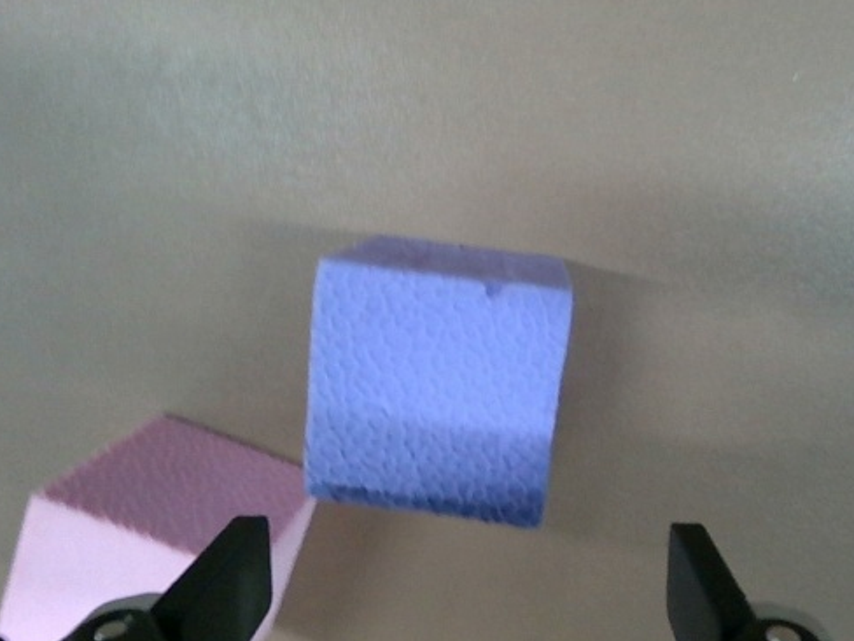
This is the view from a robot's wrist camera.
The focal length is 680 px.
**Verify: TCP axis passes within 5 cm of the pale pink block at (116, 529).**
nope

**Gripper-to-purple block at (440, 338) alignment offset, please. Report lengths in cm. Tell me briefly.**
Approximately 0.6 cm left and 5.4 cm up.

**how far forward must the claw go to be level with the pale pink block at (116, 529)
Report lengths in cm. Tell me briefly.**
About 0.7 cm along the axis.

